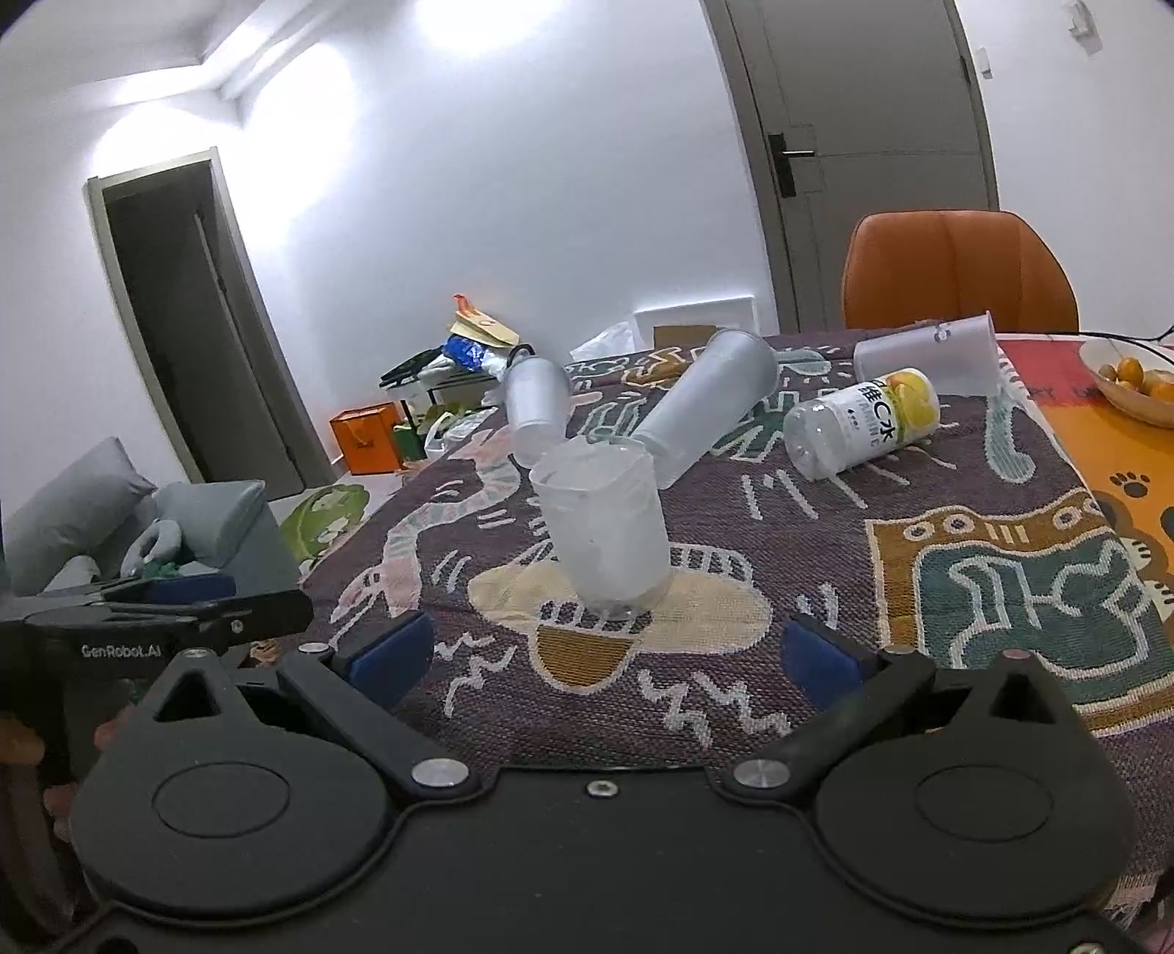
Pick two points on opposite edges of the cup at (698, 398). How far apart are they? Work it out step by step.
Actual size ≈ 6.5 cm
Endpoints: (680, 378), (728, 431)
Apparent size = √((728 - 680)² + (431 - 378)²) = 72 px
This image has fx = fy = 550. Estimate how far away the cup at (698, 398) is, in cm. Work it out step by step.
Distance = focal length × actual size / apparent size = 550 × 6.5 / 72 = 49.7 cm
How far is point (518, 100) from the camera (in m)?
1.68
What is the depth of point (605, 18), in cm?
141.6
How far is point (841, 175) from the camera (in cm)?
149.7
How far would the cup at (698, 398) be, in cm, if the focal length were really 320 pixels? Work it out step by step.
Distance = focal length × actual size / apparent size = 320 × 6.5 / 72 = 28.9 cm
